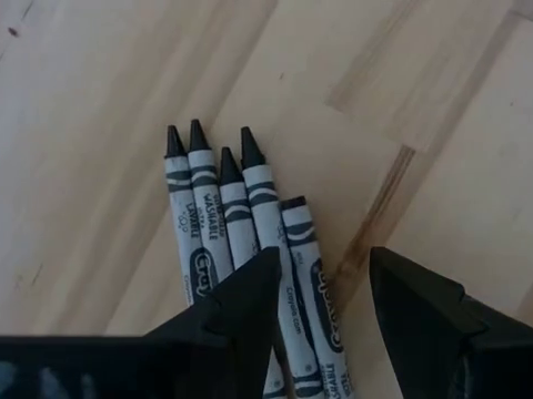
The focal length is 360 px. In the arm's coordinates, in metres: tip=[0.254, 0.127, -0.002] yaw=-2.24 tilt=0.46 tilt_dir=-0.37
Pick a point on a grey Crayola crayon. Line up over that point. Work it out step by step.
Grey Crayola crayon: at (255, 167)
Where the gripper would land: (333, 263)
Gap right in the picture ≈ -0.024 m
Gap up in the picture ≈ 0.031 m
Picture right, in the arm's axes = (cos(yaw), sin(yaw)) = (cos(-2.24), sin(-2.24)) = (-0.620, -0.784)
Picture up, in the arm's axes = (-sin(yaw), cos(yaw)) = (0.784, -0.620)
Move = gap right × picture right + gap up × picture up = -0.024 × (-0.620, -0.784) + 0.031 × (0.784, -0.620) = (0.039, 0.000) m
New position = tip + move = (0.254, 0.127) + (0.039, 0.000) = (0.293, 0.127) m
Distance to move = √(0.039² + 0.000²) = 0.039 m
Already lined up (within 0.02 m)? 0.039 ≥ 0.02, so no
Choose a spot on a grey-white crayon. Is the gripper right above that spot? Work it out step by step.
Grey-white crayon: at (191, 253)
Where the gripper would land: (333, 263)
Gap right in the picture ≈ -0.047 m
Gap up in the picture ≈ 0.004 m
Picture right, in the arm's axes = (cos(yaw), sin(yaw)) = (cos(-2.24), sin(-2.24)) = (-0.620, -0.784)
Picture up, in the arm's axes = (-sin(yaw), cos(yaw)) = (0.784, -0.620)
Move = gap right × picture right + gap up × picture up = -0.047 × (-0.620, -0.784) + 0.004 × (0.784, -0.620) = (0.032, 0.034) m
New position = tip + move = (0.254, 0.127) + (0.032, 0.034) = (0.286, 0.161) m
Distance to move = √(0.032² + 0.034²) = 0.047 m
Lined up (within 0.02 m)? 0.047 ≥ 0.02, so no
